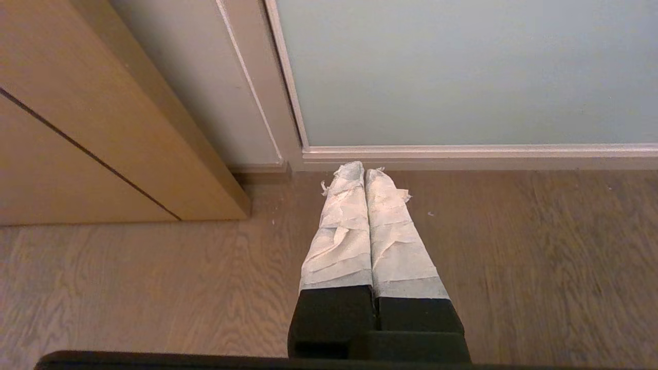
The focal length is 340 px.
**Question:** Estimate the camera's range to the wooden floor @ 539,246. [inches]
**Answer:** 27.9

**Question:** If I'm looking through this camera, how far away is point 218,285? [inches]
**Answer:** 28.1

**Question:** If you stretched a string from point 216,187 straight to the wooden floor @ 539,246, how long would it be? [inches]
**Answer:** 26.3

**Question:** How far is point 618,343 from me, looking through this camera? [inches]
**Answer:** 24.6

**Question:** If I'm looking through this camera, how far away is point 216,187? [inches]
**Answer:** 23.6

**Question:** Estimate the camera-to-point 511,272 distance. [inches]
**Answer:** 27.2

